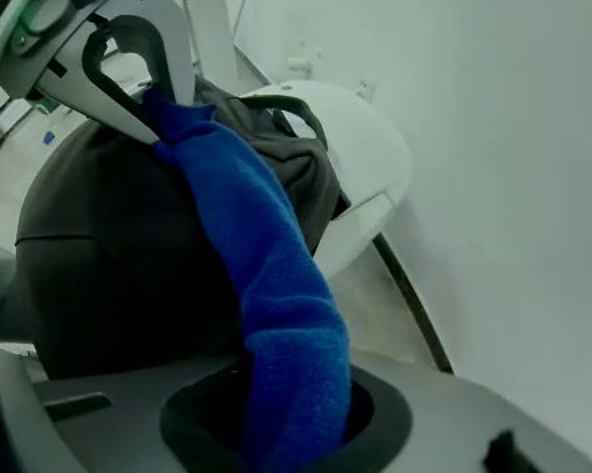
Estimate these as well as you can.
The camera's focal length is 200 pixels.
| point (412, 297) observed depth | 0.686 meters. |
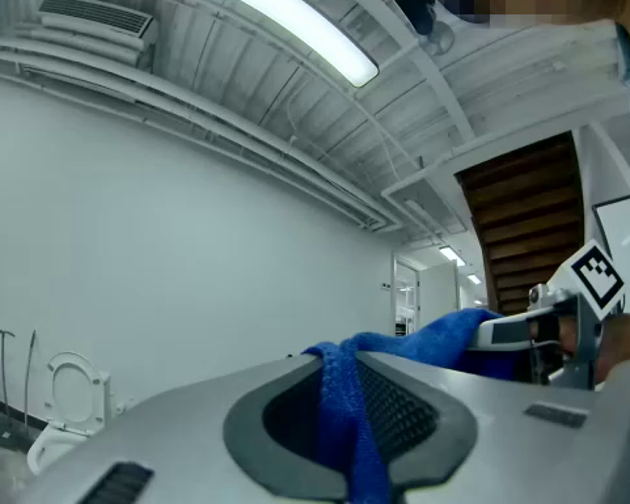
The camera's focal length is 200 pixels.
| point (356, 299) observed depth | 2.439 meters. |
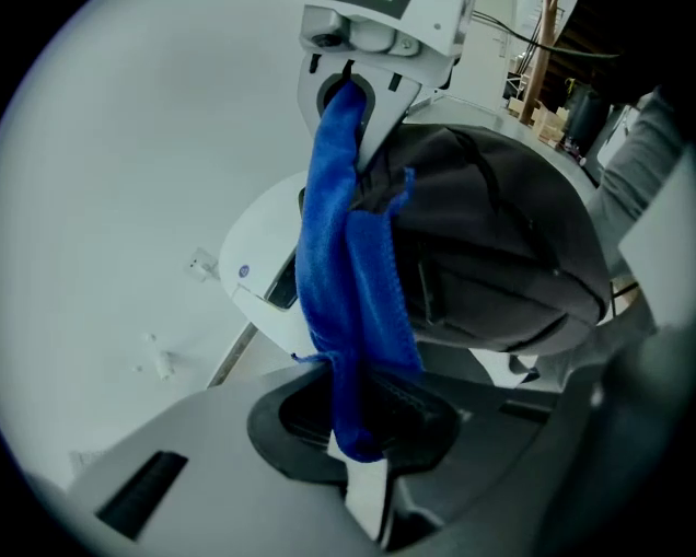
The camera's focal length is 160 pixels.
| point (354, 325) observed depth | 0.109 meters. |
